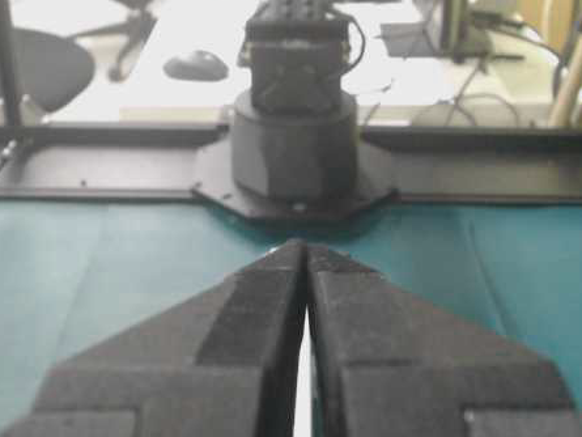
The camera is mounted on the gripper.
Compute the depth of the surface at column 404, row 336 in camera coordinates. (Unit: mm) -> 99mm
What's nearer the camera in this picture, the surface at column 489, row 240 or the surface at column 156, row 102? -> The surface at column 489, row 240
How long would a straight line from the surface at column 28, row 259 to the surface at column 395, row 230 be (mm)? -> 317mm
